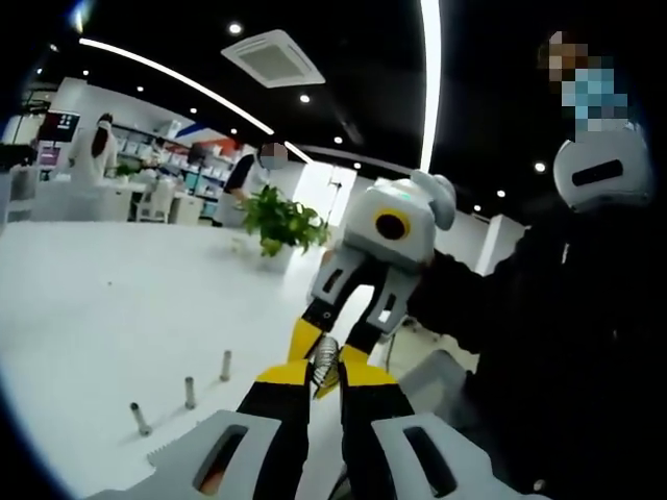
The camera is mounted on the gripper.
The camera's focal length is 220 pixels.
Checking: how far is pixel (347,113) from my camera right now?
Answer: 2980 millimeters
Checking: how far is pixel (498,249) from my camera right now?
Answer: 3389 millimeters
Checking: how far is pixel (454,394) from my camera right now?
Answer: 222 millimeters
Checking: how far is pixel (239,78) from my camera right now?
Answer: 2367 millimeters
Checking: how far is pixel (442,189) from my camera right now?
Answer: 156 millimeters
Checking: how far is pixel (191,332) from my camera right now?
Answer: 348 millimeters
